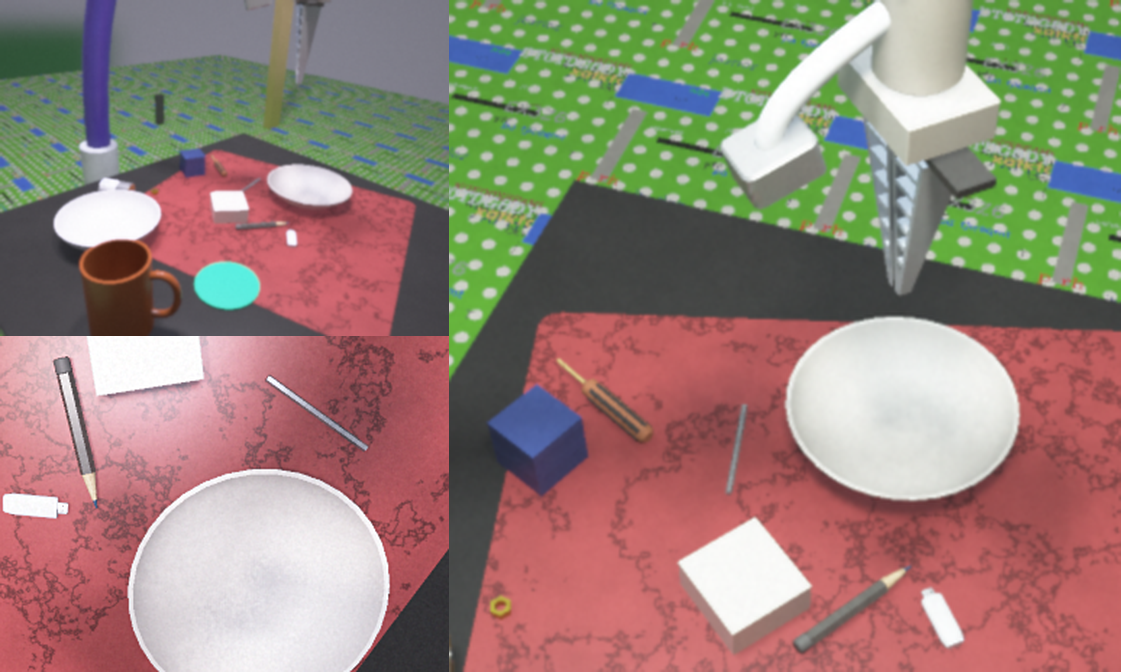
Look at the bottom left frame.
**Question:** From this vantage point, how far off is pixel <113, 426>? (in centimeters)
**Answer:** 35.0 cm

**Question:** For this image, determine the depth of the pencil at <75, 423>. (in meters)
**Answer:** 0.337 m

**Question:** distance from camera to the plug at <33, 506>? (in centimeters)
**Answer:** 34.7 cm

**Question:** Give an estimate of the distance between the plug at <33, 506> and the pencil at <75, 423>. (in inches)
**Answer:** 2.5 in

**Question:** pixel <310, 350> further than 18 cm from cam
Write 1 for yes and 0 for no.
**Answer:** 1

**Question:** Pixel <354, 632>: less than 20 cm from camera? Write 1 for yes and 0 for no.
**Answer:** 0

